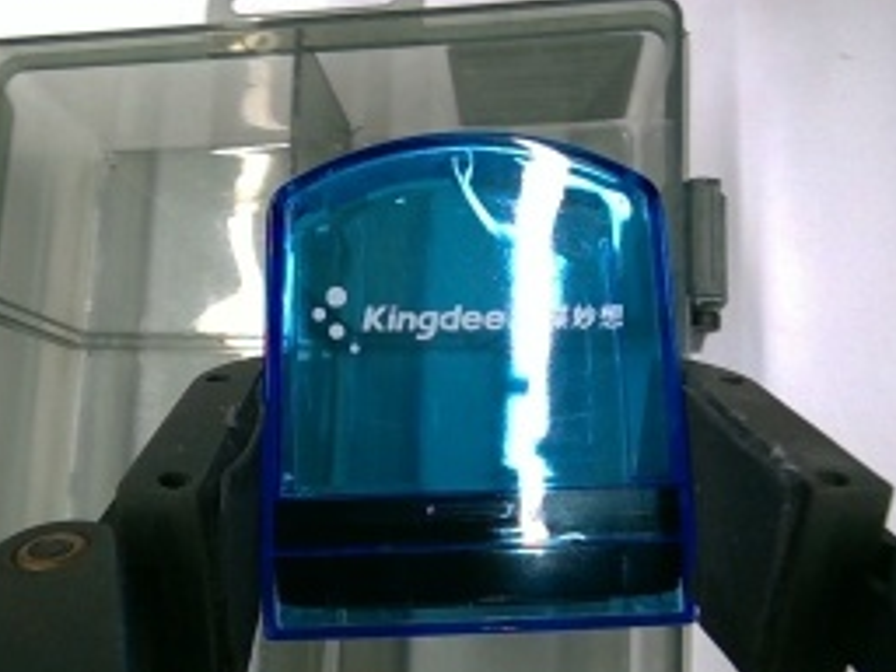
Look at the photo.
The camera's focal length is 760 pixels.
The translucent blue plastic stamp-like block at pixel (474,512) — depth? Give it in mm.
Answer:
82 mm
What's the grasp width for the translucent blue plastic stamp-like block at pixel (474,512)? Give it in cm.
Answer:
4.6 cm
